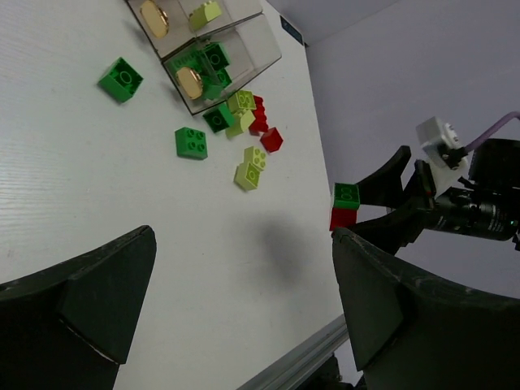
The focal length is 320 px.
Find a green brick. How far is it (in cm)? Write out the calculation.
Location: (345, 194)
Edge pixels: (333, 195), (358, 197)
Apparent span = sqrt((358 - 333)**2 + (197 - 195)**2) = 25 px
Actual span ~ 3.2 cm
Distance from the camera = focal length * actual span / apparent span = 320 * 3.2 / 25 = 41.0 cm
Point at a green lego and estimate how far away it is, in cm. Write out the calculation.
Location: (122, 81)
Edge pixels: (109, 94), (132, 68)
Apparent span = sqrt((132 - 109)**2 + (94 - 68)**2) = 35 px
Actual span ~ 3.9 cm
Distance from the camera = focal length * actual span / apparent span = 320 * 3.9 / 35 = 35.7 cm
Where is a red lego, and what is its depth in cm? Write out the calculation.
Location: (271, 140)
Edge pixels: (263, 145), (280, 135)
Apparent span = sqrt((280 - 263)**2 + (145 - 135)**2) = 20 px
Actual span ~ 3.6 cm
Distance from the camera = focal length * actual span / apparent span = 320 * 3.6 / 20 = 57.6 cm
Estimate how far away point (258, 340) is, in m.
0.465
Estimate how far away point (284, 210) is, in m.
0.590
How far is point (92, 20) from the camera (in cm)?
34.1
